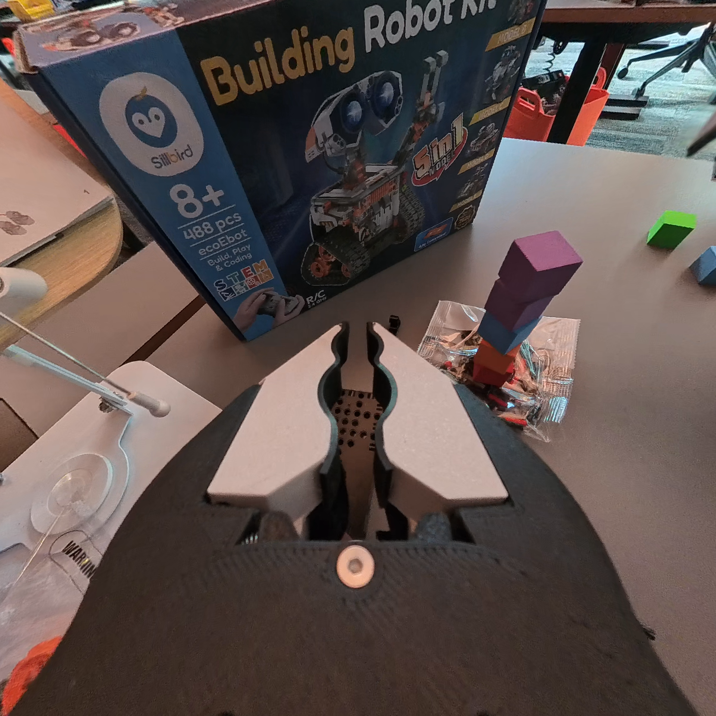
(1) Can you tell how far the surface at [703, 328] is from the camera?
Solution: 266 mm.
(2) Is the surface at [238, 173] nearer than 100 mm to the camera or not? Return a boolean.
Solution: False
(3) From where this photo was taken, how far away is the surface at [108, 22]?
Solution: 140 mm.
(4) Estimate the distance from the camera to the surface at [642, 415].
Solution: 234 mm.
(5) What is the depth value of the surface at [364, 534]?
Solution: 205 mm.
(6) Determine whether the surface at [274, 385] is positioned farther from the camera than the surface at [71, 423]. Return a boolean.
Solution: False
